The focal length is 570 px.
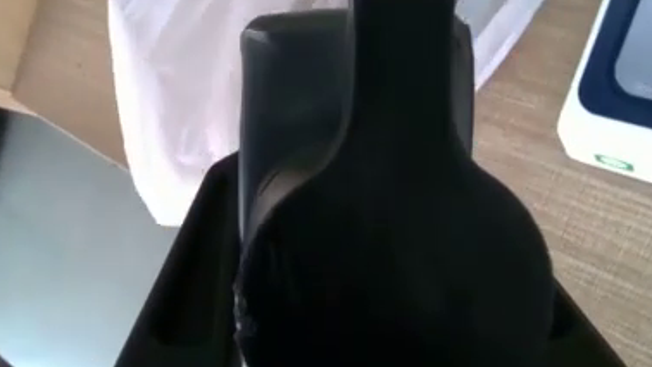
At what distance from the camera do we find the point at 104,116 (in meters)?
0.526

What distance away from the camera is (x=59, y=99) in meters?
0.571

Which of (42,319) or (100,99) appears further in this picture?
(42,319)

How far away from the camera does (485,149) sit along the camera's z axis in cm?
33.1

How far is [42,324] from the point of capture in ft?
5.614

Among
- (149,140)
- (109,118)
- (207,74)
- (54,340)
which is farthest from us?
(54,340)

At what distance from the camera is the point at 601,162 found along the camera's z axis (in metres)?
0.282

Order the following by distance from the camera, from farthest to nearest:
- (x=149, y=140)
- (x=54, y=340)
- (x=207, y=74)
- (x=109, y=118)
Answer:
(x=54, y=340) > (x=109, y=118) > (x=207, y=74) > (x=149, y=140)

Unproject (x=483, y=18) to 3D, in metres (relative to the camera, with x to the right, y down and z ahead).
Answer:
(0.091, -0.097, 0.339)

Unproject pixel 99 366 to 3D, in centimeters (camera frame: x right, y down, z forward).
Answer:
(-64.3, 51.9, 153.8)

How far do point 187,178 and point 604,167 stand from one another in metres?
0.223

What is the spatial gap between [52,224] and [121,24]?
1.676 metres

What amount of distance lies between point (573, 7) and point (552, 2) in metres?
0.012

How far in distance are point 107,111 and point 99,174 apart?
1260 millimetres

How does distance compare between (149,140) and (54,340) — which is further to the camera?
(54,340)

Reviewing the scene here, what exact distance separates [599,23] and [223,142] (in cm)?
24.4

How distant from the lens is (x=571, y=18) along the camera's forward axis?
0.318 metres

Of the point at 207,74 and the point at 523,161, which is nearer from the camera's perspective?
the point at 523,161

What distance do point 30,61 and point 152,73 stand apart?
38.0 cm

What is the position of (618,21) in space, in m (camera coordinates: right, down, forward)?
(0.123, -0.068, 0.249)

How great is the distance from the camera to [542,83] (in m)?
0.320

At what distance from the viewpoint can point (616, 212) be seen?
292 millimetres

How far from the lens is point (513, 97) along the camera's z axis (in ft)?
1.073
